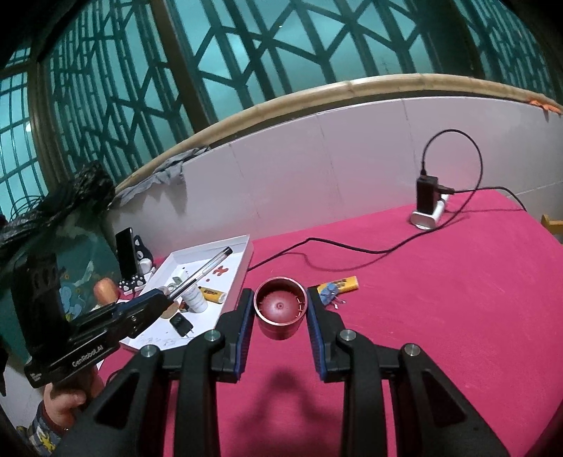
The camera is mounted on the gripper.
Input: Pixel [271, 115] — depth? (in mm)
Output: 427 mm
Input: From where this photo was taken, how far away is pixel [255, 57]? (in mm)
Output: 488 mm
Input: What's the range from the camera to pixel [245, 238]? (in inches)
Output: 19.5 in
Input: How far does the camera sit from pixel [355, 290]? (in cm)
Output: 31.2 cm
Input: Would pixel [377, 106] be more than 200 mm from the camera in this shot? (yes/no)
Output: yes
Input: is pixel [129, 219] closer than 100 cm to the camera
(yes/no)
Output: yes
